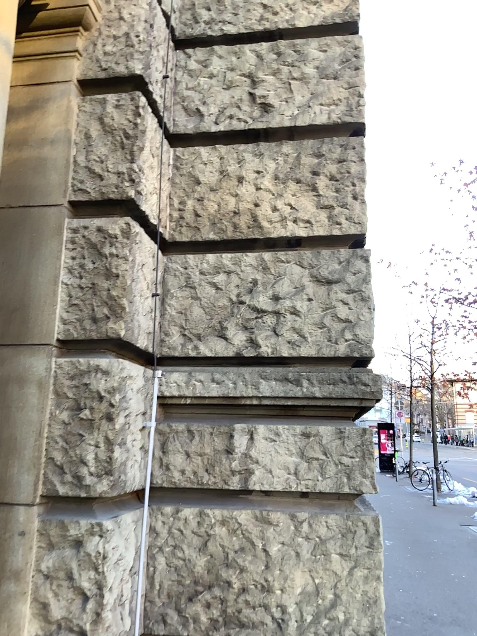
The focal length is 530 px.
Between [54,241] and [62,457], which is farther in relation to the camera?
[54,241]

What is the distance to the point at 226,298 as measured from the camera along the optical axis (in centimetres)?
219

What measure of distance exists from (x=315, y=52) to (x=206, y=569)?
2226 millimetres

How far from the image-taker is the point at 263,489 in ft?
6.56

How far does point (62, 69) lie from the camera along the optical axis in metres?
2.05

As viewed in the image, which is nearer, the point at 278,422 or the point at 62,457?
the point at 62,457

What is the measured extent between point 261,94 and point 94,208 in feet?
3.21

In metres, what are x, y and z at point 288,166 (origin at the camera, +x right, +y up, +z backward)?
(0.22, 0.62, -2.27)

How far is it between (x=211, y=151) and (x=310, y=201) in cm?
51

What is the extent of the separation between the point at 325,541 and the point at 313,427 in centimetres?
40

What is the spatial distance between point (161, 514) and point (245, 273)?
1.00 meters

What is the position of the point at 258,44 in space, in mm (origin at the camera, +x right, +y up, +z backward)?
(98, 1250, -2477)

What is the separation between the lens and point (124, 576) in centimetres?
172

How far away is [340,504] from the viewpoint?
77.7 inches

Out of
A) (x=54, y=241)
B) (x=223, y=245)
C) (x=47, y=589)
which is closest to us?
(x=47, y=589)

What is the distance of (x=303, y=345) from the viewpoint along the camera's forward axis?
2.09 m

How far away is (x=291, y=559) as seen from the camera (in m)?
1.90

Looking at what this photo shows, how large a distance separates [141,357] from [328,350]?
0.72 metres

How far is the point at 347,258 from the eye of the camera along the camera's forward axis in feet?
7.07

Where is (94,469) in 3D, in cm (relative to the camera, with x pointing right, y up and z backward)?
(-46, -51, -170)

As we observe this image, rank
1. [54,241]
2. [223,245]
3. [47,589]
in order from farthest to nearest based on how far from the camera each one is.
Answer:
[223,245] → [54,241] → [47,589]

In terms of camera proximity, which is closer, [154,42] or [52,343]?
[52,343]

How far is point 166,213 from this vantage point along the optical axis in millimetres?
2307
